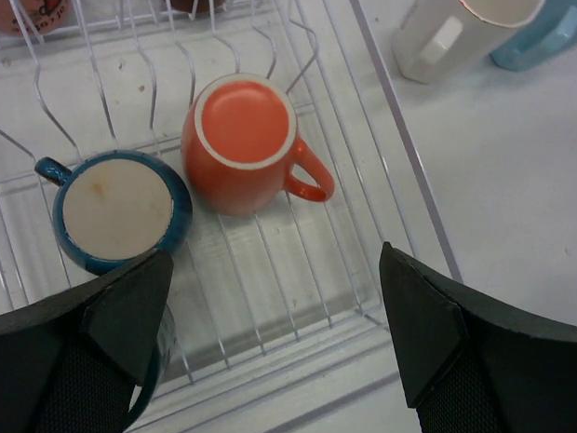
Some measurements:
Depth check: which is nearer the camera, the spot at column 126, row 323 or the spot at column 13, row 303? Going with the spot at column 126, row 323.
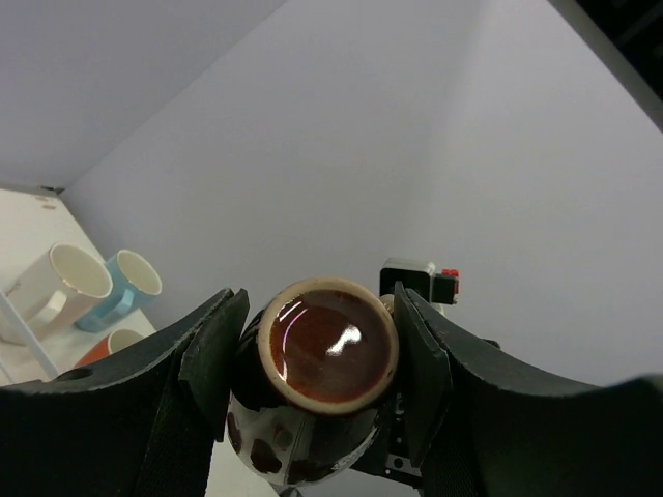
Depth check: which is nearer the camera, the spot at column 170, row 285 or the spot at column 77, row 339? Going with the spot at column 77, row 339.
